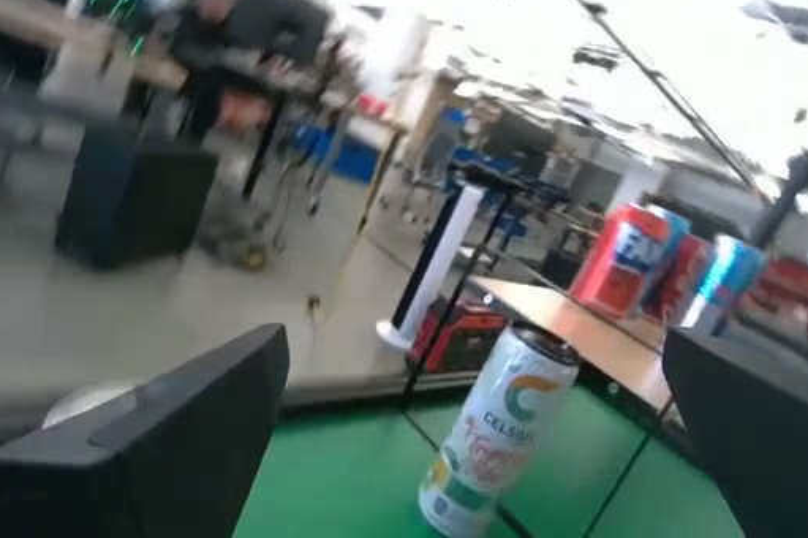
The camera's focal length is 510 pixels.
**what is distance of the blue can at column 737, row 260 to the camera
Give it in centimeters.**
Around 54.0 cm.

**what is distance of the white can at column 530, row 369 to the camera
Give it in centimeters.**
Around 32.4 cm.

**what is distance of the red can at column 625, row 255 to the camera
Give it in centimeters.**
Around 52.8 cm.

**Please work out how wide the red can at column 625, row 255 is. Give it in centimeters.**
Approximately 6.5 cm.

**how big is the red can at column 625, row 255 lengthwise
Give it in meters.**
Somewhere around 0.114 m.

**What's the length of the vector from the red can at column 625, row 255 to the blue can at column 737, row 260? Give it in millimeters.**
Around 125 mm, point to point.

